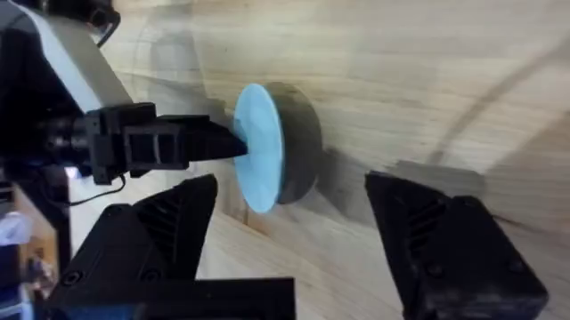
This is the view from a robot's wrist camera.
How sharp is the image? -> It is somewhat soft and blurry, with little fine detail.
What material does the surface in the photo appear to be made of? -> Light-coloured wood
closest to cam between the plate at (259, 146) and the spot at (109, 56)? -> the plate at (259, 146)
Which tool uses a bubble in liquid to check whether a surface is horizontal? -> A spirit level
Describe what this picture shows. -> A black robotic gripper at the left is at the edge of a tilted light blue disc, possibly a plate, over a wooden surface, with two black gripper fingers in the foreground.
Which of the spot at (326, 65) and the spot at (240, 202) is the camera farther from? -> the spot at (240, 202)
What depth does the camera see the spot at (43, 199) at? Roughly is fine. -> ~1.22 m
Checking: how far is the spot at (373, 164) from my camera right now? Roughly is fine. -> ~0.24 m
